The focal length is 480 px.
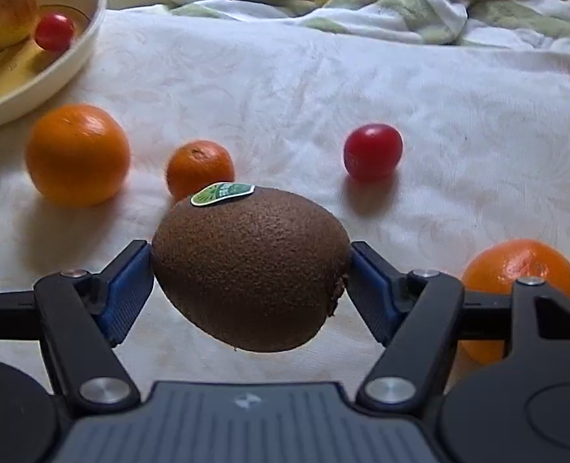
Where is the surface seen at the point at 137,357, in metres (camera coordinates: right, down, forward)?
(-0.064, 0.059, 0.207)

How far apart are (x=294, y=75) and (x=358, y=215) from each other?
11.3 centimetres

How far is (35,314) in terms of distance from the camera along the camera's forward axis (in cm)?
8.4

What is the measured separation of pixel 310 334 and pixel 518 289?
55 millimetres

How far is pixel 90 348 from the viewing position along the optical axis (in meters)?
0.071

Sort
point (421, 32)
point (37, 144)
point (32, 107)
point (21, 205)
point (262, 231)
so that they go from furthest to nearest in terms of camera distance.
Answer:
1. point (421, 32)
2. point (32, 107)
3. point (21, 205)
4. point (37, 144)
5. point (262, 231)

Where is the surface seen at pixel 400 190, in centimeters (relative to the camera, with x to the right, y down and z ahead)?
(6.0, -2.0, 24.8)

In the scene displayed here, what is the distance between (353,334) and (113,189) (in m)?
0.140

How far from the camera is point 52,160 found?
8.75 inches

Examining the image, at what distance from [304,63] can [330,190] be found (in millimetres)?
105

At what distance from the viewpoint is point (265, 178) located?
0.256 m

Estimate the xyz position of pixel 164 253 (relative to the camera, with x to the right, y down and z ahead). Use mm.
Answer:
(-31, 6, 124)

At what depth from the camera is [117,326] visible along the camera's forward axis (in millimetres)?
101

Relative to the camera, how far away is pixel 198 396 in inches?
2.40

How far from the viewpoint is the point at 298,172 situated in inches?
10.15

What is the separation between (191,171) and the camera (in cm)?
23.1

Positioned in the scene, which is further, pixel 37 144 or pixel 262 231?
pixel 37 144

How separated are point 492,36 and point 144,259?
64.9 cm

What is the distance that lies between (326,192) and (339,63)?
0.350ft

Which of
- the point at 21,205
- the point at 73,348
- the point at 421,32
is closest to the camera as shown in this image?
the point at 73,348

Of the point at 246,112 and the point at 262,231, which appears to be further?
the point at 246,112

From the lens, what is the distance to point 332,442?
0.177 feet

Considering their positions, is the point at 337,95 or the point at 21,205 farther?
the point at 337,95
